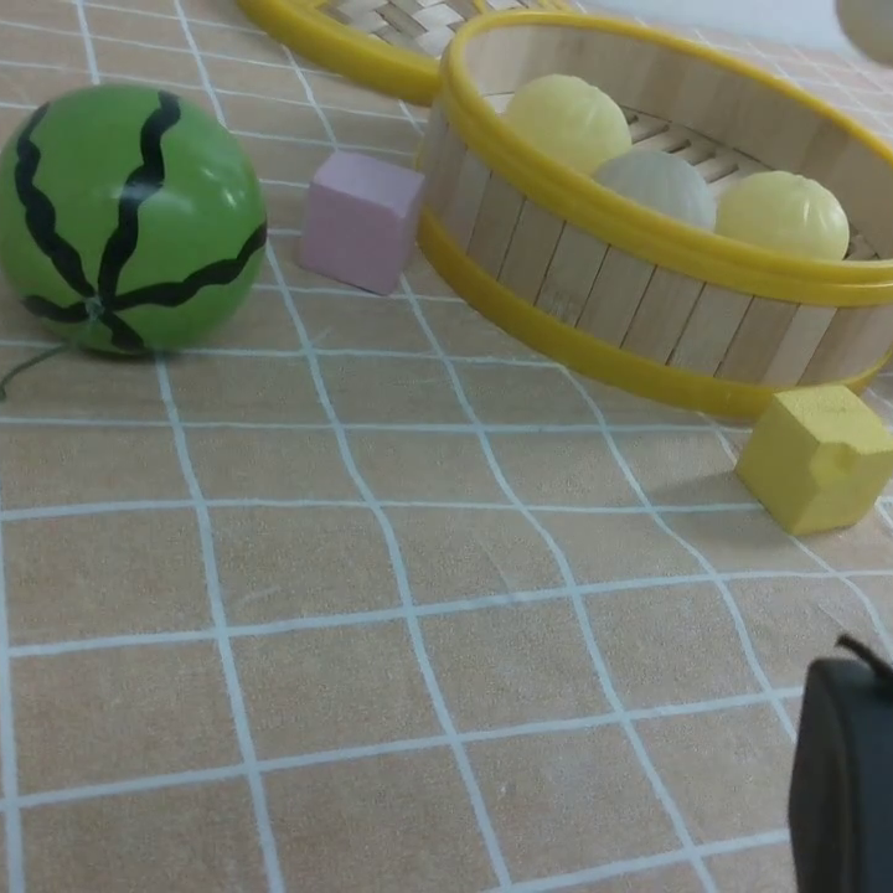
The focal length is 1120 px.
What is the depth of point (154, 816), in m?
0.23
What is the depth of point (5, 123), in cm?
41.5
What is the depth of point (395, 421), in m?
0.35
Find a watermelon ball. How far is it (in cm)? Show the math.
Position in the image: (128, 221)
Edge pixels: (126, 84), (126, 354)
Size in the image = 354 − 84 = 270 px
True size ≈ 7.2 cm
Distance from the camera = focal length × true size ÷ size in the image = 1120 × 7.2 ÷ 270 = 29.9 cm
